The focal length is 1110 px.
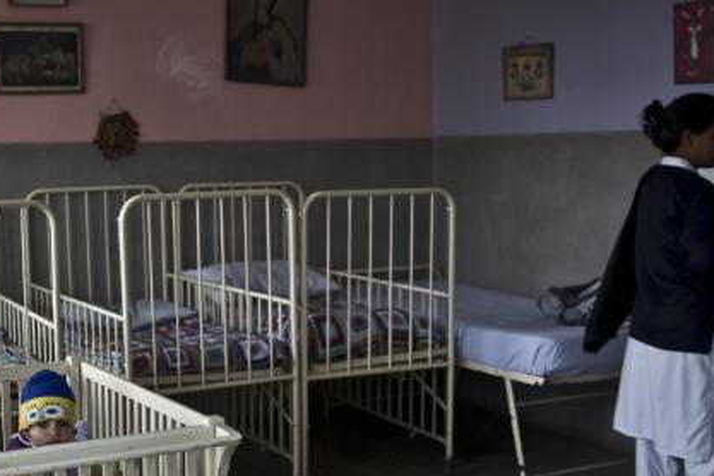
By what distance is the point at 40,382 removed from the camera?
7.98 feet

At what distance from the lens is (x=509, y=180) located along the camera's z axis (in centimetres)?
576

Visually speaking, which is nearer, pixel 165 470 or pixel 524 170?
pixel 165 470

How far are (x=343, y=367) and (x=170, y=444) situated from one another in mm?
2288

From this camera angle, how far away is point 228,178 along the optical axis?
5672 mm

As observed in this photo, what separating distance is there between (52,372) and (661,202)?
6.23 ft

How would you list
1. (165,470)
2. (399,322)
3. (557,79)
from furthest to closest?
1. (557,79)
2. (399,322)
3. (165,470)

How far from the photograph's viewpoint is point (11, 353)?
4.19 metres

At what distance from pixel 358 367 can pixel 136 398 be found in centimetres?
196

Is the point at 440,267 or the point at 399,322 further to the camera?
the point at 440,267

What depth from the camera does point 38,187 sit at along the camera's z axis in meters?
5.15

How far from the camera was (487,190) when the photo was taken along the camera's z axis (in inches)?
232

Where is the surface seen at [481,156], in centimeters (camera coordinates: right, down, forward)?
(64, -42, 596)

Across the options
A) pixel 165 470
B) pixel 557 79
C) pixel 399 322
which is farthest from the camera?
pixel 557 79

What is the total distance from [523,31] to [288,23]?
3.89ft

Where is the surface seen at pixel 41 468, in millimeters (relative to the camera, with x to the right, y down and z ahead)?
(-595, 436, 2035)

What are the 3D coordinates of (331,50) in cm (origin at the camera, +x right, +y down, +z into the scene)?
(-15, -100, 601)

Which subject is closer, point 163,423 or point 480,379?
point 163,423

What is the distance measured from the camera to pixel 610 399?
16.7ft

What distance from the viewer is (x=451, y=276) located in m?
4.48

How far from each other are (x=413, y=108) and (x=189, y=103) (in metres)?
1.34

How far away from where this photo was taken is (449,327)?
4565mm

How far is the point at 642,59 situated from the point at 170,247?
235 cm
